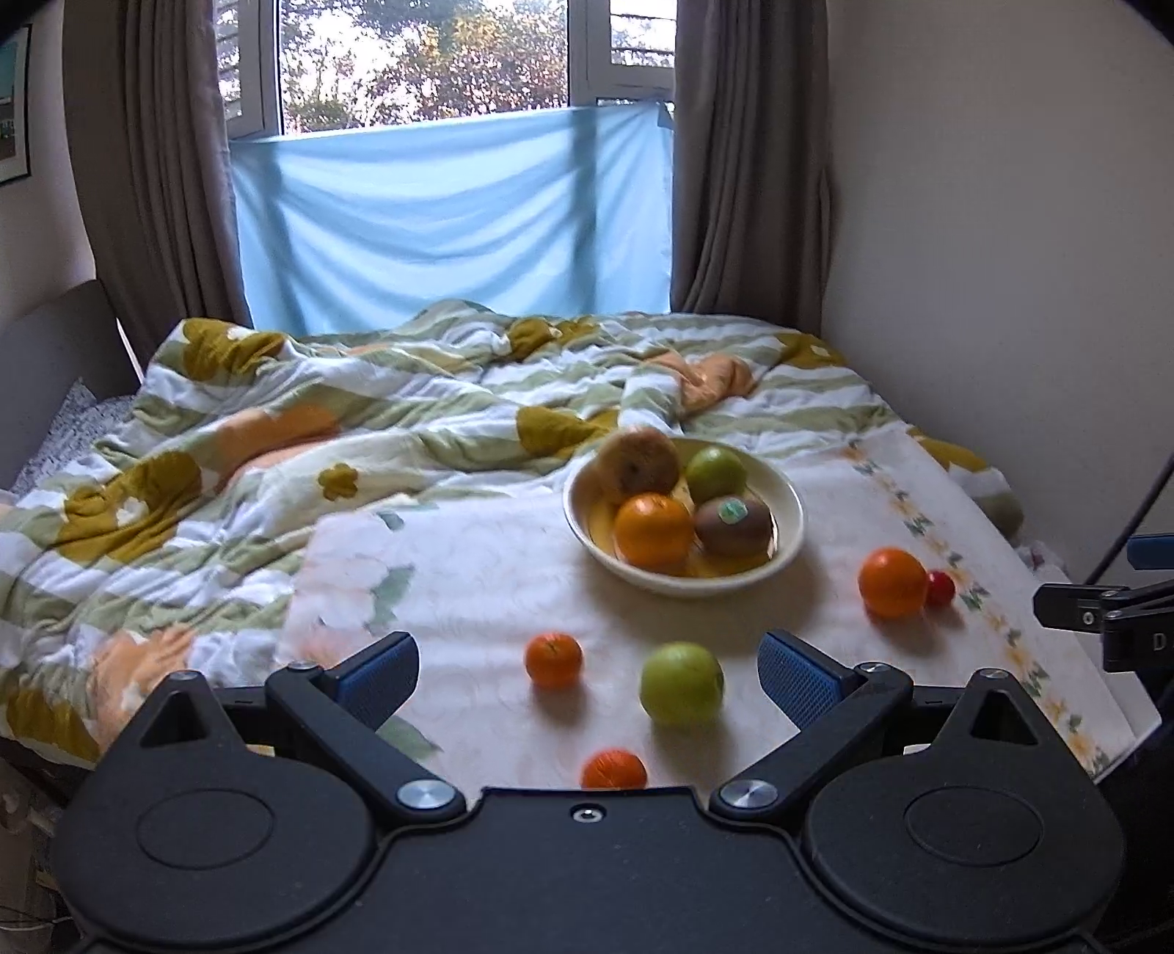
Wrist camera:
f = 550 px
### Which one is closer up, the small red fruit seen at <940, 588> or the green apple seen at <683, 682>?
The green apple

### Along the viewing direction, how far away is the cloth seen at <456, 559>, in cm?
43 centimetres

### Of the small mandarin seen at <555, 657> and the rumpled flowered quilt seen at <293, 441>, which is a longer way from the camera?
The rumpled flowered quilt

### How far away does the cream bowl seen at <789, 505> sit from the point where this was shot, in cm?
43 centimetres

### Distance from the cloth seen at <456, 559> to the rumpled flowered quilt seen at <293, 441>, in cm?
61 centimetres

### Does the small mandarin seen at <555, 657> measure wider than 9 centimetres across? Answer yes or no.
No

